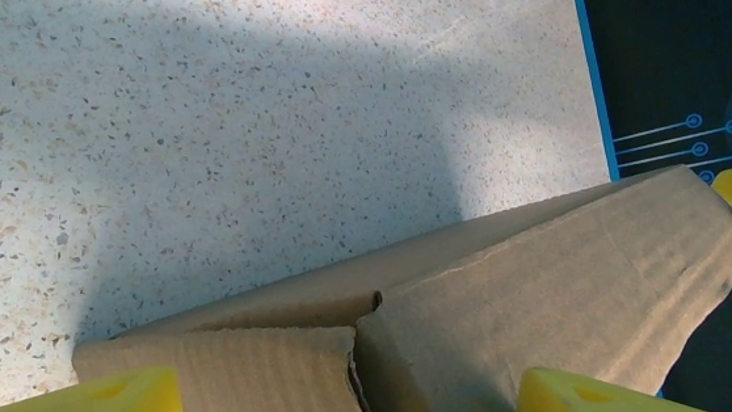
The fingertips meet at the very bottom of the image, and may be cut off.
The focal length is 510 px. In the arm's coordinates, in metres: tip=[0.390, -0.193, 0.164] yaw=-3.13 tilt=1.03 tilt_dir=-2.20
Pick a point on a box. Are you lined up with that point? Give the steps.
Box: at (349, 389)
Where the gripper would land, going straight down: (326, 391)
Error right in the picture: about 0.001 m
Error up in the picture: about 0.001 m
Picture right, in the arm's axes = (cos(yaw), sin(yaw)) = (cos(-3.13), sin(-3.13)) = (-1.000, -0.012)
Picture up, in the arm's axes = (-sin(yaw), cos(yaw)) = (0.012, -1.000)
Move = error right * picture right + error up * picture up = 0.001 * (-1.000, -0.012) + 0.001 * (0.012, -1.000) = (-0.001, -0.001) m
New position = tip + move = (0.390, -0.193) + (-0.001, -0.001) = (0.389, -0.194) m
Distance to move = sqrt((-0.001)^2 + (-0.001)^2) = 0.001 m
Lined up (within 0.02 m)? 0.001 < 0.02, so yes
